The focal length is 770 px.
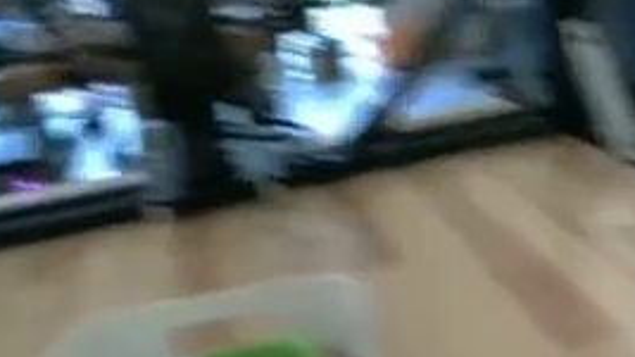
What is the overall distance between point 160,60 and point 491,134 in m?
0.407

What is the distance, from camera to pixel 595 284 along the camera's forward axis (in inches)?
19.97

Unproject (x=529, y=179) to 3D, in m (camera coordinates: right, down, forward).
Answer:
(0.204, 0.002, 0.744)

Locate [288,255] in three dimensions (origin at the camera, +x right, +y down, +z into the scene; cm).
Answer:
(-2.3, 6.4, 63.2)

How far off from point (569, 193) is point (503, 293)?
0.208m

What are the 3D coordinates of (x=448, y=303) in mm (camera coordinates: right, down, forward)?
(88, 84, 512)

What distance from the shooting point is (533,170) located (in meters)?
0.776

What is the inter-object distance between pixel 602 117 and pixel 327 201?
0.284 m

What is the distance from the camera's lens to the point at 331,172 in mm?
823

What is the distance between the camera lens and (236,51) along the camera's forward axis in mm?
609

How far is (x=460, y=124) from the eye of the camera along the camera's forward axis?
85.6cm

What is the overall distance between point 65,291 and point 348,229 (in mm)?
243

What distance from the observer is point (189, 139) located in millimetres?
726

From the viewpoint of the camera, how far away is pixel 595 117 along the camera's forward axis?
31.25 inches

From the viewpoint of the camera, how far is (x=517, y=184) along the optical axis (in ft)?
2.432

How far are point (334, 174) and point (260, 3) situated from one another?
10.16 inches

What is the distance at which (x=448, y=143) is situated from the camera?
0.853m
